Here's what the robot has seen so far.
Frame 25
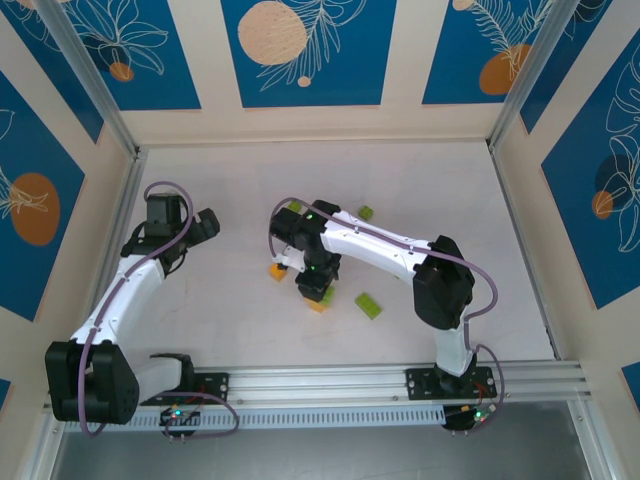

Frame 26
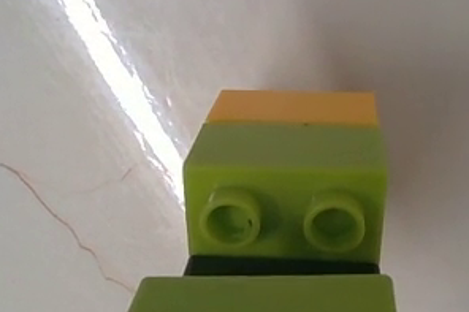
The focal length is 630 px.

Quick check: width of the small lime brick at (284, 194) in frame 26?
31 mm
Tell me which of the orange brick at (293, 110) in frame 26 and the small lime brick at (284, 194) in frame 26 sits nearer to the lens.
the small lime brick
